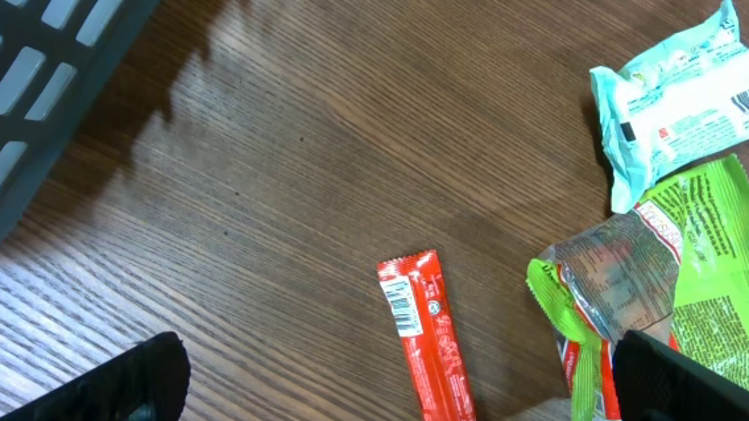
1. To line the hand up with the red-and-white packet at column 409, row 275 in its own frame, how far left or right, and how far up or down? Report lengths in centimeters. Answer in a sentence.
You'd move 0.4 cm right and 6.9 cm down.
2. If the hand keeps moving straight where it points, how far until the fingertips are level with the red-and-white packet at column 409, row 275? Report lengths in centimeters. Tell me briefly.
Still 12.8 cm.
